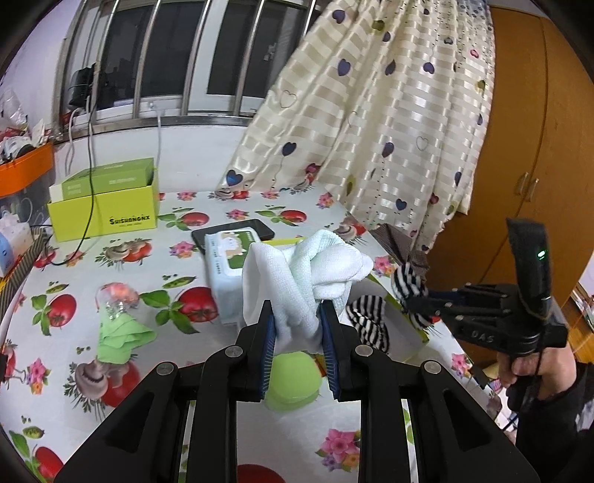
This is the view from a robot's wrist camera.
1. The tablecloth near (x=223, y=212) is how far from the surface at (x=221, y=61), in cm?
45.1 centimetres
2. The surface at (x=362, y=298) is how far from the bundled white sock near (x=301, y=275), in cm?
23.1 centimetres
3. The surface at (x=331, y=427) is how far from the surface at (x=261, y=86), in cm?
79.4 centimetres
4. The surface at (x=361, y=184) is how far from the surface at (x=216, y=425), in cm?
71.8 centimetres
